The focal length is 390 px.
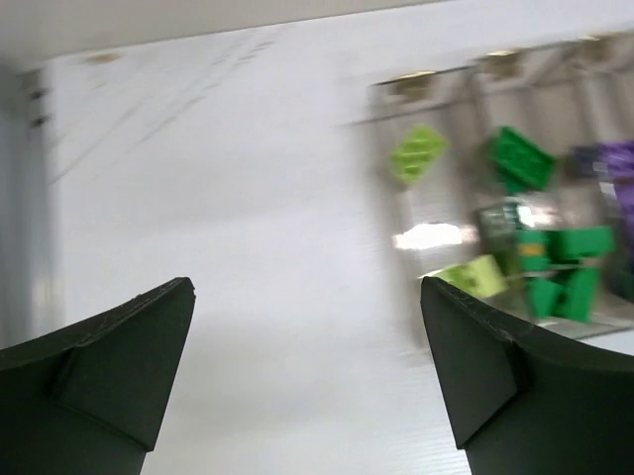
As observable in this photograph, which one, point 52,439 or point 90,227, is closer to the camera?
point 52,439

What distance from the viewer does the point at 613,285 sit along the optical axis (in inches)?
13.35

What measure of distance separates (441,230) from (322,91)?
0.175 meters

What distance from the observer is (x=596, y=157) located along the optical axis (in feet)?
1.112

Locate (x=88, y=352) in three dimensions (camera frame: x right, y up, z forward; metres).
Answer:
(-0.051, -0.024, 0.084)

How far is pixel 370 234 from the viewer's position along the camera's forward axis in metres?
0.359

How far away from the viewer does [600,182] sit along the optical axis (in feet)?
1.118

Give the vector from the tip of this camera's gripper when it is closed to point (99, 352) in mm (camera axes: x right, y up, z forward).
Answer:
(-45, -9, -61)

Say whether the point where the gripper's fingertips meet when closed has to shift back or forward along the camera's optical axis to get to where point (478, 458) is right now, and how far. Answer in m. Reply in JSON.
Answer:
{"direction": "back", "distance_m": 0.051}

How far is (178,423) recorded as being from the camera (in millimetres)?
345

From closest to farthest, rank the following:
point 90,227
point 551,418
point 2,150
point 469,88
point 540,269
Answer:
point 551,418
point 540,269
point 469,88
point 90,227
point 2,150

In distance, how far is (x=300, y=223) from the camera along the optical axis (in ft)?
1.187

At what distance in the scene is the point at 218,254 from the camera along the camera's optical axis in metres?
0.361

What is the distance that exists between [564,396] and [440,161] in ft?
1.066

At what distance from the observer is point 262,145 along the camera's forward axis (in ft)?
1.219

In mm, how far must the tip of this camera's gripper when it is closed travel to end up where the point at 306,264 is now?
208

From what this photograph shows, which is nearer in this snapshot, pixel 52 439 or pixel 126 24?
pixel 52 439

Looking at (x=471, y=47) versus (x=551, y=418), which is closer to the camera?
(x=551, y=418)

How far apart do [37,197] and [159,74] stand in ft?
0.564

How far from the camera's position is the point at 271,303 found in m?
0.354

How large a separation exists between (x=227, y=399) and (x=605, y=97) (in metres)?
0.452

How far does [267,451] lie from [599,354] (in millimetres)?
328

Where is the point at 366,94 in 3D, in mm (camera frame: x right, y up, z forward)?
(45, 144, 374)

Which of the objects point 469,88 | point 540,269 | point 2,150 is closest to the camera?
point 540,269

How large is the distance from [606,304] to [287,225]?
29.7 cm

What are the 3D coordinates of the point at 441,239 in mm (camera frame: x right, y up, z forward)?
(112, 3, 355)

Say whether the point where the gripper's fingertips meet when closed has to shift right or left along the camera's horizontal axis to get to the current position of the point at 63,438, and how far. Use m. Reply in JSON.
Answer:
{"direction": "left", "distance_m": 0.045}
